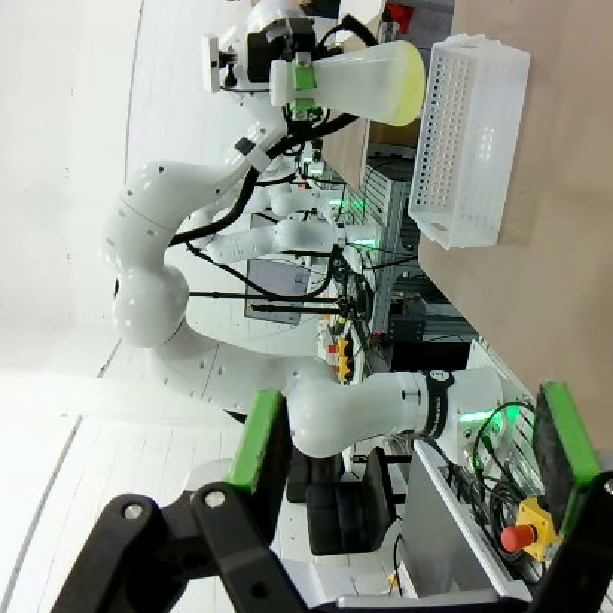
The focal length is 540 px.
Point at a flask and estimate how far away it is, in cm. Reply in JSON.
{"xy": [363, 84], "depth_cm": 60.3}
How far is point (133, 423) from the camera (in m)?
3.109
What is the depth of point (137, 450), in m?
2.916
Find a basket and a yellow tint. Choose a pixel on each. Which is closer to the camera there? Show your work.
Basket: at (467, 142), depth ≈ 67.0 cm
Yellow tint: at (406, 84), depth ≈ 60.7 cm
Compare the depths: 60.7 < 67.0
Closer: yellow tint
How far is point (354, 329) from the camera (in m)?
2.225
